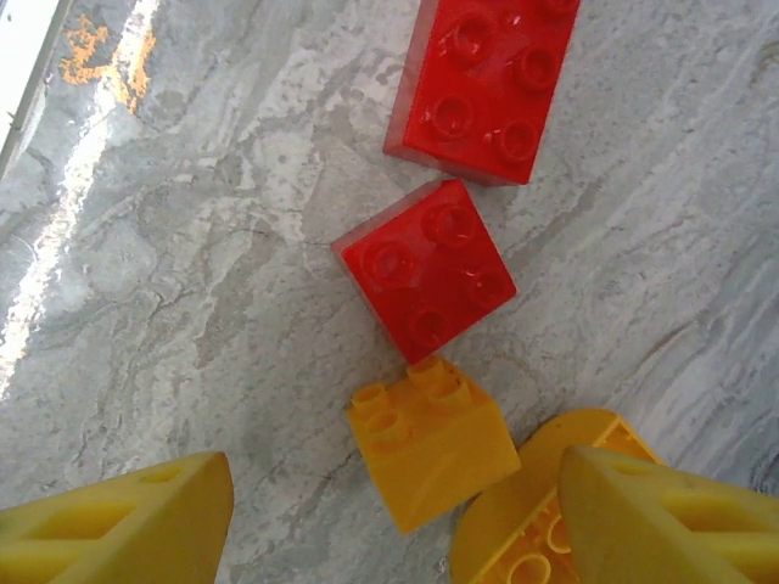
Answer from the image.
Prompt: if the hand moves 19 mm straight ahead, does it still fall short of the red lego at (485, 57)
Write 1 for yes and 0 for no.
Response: 1

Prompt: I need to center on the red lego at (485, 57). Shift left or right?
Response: right

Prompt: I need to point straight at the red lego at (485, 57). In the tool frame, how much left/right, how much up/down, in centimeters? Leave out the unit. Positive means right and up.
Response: [1.9, 7.4]

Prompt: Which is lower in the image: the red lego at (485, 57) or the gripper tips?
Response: the gripper tips

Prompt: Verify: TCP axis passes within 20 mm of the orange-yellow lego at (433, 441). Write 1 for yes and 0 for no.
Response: 1

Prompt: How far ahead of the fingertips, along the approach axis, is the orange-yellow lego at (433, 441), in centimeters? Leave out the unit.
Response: 1.2

